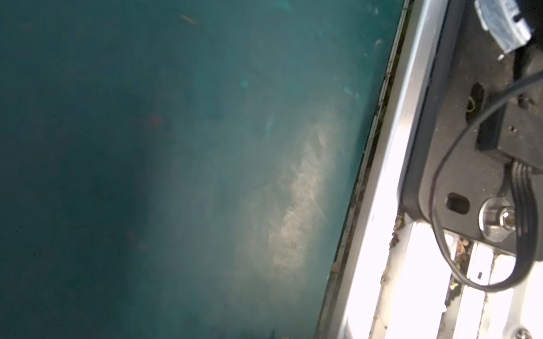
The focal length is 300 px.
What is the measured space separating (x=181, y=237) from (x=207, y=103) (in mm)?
38

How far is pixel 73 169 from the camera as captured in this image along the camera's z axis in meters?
0.093

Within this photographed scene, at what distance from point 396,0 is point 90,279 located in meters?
0.128

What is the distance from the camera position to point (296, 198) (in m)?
0.099

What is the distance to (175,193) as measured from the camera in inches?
3.77

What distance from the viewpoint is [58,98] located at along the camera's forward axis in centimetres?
9.4

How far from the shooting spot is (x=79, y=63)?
0.095 meters

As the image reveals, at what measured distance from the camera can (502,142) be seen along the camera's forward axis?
0.092m

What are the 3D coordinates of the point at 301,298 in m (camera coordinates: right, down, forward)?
(0.010, 0.040, 0.099)

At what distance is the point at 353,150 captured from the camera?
0.102 meters

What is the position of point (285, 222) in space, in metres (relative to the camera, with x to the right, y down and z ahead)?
(0.005, 0.016, 0.099)

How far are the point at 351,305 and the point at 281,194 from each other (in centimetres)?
4.1

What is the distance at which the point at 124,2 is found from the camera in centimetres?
9.6

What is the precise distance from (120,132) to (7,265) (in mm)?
41

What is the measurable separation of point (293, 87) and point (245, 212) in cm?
4.1

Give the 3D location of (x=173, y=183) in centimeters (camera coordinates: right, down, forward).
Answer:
(-2.7, 0.4, 9.6)

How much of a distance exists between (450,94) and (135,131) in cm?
10.0

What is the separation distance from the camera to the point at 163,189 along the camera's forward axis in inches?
3.76
